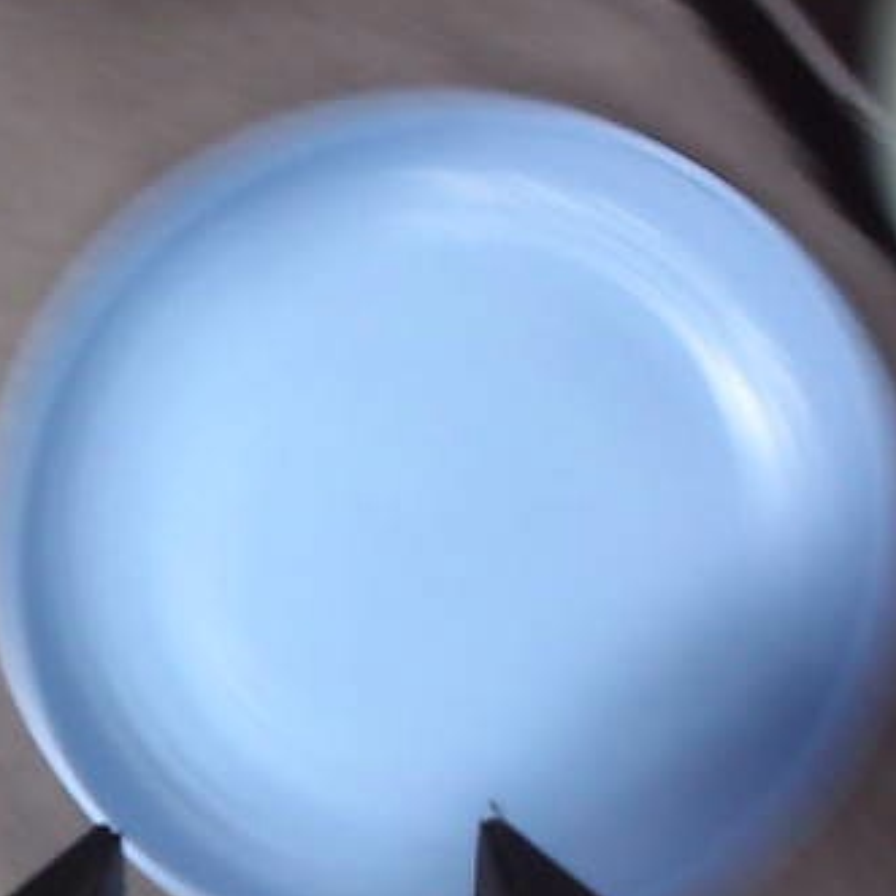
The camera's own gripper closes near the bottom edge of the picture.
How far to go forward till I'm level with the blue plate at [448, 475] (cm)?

17.6

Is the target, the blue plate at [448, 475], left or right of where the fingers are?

right

